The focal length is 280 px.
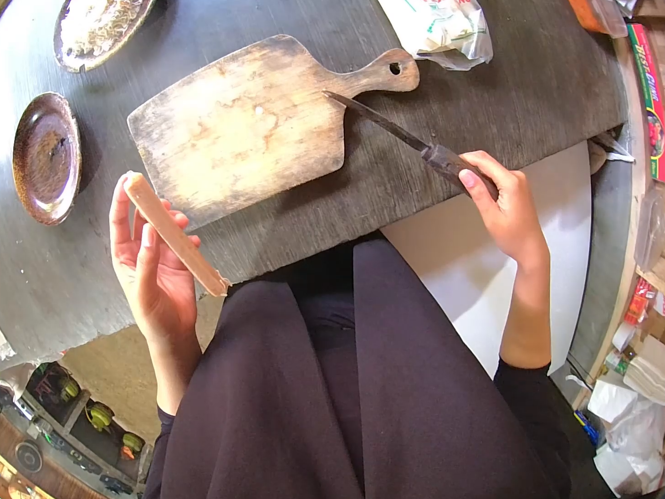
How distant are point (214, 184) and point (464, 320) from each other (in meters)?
0.511

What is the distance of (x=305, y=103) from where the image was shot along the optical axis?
0.834 feet

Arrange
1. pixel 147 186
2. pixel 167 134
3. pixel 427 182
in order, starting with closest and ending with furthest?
pixel 147 186 < pixel 167 134 < pixel 427 182

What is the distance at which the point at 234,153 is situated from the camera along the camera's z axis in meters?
0.267

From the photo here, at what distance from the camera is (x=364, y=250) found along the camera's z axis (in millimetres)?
323

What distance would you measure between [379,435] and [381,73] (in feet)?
1.017

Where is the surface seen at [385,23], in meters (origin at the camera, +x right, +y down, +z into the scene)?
(0.064, -0.246, 0.232)

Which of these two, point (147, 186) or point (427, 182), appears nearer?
point (147, 186)

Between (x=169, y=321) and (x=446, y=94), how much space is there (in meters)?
0.361

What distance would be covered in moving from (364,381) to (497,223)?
18.5 cm

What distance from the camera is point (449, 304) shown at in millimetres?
513

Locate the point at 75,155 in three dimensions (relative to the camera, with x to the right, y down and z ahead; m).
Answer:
(-0.324, -0.117, 0.230)

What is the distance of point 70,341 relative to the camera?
1.259ft

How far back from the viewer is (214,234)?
0.316 meters

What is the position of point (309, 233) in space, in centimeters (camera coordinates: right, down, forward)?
(-2.7, -1.8, 32.5)

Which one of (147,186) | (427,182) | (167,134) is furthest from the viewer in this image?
(427,182)

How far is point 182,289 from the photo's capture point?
0.718ft

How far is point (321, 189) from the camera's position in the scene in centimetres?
30.4

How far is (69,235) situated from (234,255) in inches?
11.08

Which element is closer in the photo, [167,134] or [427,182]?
[167,134]

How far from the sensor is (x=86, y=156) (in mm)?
249

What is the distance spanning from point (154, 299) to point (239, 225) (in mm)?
156
